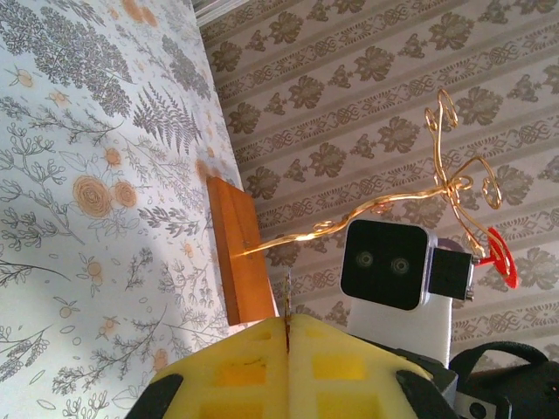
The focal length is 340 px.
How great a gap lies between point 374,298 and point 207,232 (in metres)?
0.330

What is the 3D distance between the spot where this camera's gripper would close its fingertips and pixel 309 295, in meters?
0.572

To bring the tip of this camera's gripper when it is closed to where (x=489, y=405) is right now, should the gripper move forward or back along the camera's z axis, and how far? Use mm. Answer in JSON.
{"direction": "forward", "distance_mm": 46}

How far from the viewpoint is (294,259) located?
0.660m

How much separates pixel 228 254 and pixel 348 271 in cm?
31.2

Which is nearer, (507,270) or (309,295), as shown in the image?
(507,270)

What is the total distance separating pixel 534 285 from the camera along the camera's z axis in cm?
54.0

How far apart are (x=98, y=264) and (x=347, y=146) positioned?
1.563ft

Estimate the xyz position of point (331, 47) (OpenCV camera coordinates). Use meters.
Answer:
(0.094, -0.311, 0.647)

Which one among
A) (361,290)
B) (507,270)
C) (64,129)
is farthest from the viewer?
(507,270)

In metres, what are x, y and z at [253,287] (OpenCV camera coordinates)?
(-0.043, 0.115, 0.503)

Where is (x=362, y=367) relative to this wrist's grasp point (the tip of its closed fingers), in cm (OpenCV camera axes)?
(1.4, -0.3, -2.6)

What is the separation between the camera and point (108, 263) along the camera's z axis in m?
0.294

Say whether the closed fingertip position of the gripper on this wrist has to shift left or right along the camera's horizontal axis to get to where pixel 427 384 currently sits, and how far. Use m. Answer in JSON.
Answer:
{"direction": "right", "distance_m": 0.024}

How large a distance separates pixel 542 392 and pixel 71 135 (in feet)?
1.253

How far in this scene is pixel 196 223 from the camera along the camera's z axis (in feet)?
1.470

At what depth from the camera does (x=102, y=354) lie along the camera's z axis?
0.857 feet

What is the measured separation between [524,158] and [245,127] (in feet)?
1.639

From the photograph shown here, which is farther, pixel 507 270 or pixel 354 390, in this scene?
pixel 507 270

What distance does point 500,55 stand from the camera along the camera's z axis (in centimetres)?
56.1

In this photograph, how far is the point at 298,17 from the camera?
669 mm

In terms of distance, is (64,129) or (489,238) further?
(489,238)

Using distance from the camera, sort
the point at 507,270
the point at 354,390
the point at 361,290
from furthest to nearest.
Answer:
the point at 507,270 > the point at 361,290 > the point at 354,390

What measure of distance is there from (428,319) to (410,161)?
1.587 feet

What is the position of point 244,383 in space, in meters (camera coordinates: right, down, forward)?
(-0.008, 0.036, 0.071)

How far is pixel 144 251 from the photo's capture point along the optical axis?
340 millimetres

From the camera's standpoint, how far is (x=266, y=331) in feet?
0.269
